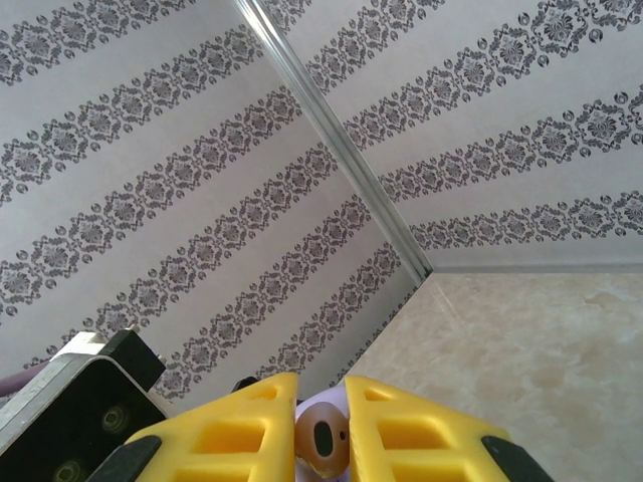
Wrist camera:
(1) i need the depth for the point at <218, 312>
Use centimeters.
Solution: 71.2 centimeters.
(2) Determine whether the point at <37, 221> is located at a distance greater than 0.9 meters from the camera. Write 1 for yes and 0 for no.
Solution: 0
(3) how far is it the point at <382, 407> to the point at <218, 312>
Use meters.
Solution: 0.675 meters.
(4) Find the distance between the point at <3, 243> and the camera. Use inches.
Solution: 22.2 inches.
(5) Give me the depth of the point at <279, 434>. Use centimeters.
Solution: 6.5 centimeters.
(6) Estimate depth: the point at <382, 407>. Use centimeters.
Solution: 7.3 centimeters.
